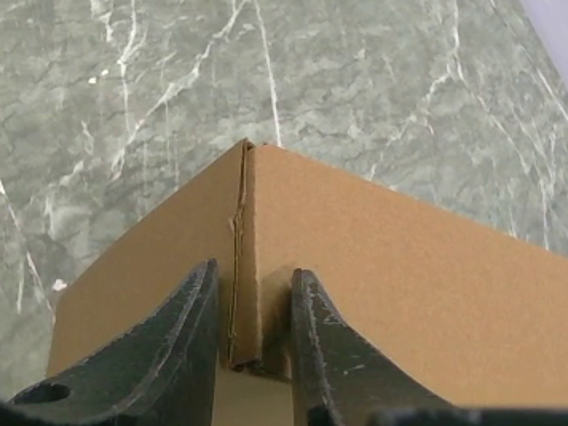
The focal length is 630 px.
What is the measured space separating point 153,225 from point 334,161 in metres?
0.26

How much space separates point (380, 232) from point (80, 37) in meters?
0.26

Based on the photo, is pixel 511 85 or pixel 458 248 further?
pixel 511 85

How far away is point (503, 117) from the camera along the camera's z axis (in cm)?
58.6

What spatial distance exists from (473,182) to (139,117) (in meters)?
0.29

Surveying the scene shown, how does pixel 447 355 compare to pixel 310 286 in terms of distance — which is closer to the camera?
pixel 310 286

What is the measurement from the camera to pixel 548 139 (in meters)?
0.62

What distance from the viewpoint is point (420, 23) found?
565 millimetres

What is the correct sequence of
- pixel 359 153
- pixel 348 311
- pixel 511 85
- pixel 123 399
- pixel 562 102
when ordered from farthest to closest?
pixel 562 102 → pixel 511 85 → pixel 359 153 → pixel 348 311 → pixel 123 399

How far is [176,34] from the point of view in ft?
1.32

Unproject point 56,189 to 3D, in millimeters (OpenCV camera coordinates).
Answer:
(-117, -12, 322)

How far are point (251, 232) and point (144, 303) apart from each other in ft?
0.19

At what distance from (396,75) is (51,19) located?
277 millimetres

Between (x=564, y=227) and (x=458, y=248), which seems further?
(x=564, y=227)

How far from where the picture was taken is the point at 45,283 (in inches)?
11.87

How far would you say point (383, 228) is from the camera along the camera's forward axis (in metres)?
0.17

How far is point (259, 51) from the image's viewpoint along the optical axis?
17.24 inches

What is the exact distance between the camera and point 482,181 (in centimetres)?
53.0

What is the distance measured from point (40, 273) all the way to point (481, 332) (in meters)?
0.21

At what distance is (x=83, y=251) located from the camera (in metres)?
0.32

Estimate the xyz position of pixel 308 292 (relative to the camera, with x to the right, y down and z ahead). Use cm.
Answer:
(0.5, 1.7, 13.0)

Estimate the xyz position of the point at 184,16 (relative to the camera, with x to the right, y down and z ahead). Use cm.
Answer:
(-6.6, -13.0, 41.2)

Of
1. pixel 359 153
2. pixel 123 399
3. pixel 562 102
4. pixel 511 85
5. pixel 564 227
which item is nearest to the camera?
pixel 123 399
